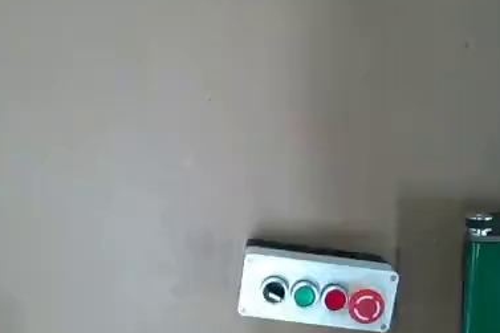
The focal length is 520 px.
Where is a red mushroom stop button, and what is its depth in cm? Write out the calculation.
Location: (365, 305)
Opposite edges: (348, 306), (383, 306)
Size in pixels = 383 - 348 = 35 px
Physical size ≈ 3.8 cm
Depth = focal length × physical size / size in pixels = 520 × 3.8 / 35 = 56.5 cm
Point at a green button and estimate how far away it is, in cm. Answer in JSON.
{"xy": [304, 295], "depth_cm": 55.4}
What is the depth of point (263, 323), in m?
0.639
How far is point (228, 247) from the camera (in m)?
0.621
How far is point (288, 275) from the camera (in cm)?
56.0
